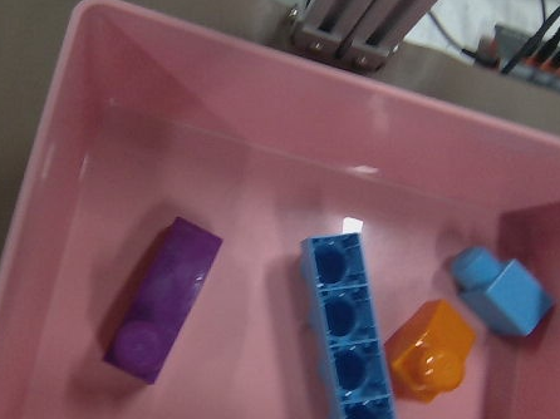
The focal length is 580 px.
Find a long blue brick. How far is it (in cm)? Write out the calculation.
Pixel: (350, 345)
Edge pixels: (322, 351), (380, 339)
Size in pixels = √((380 - 322)² + (351 - 339)²) = 59 px
True size ≈ 3.4 cm
Distance from the camera = focal length × true size / size in pixels = 580 × 3.4 / 59 = 33.4 cm
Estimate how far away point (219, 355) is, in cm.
36.1
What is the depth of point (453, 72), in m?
0.429
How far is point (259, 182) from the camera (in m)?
0.384
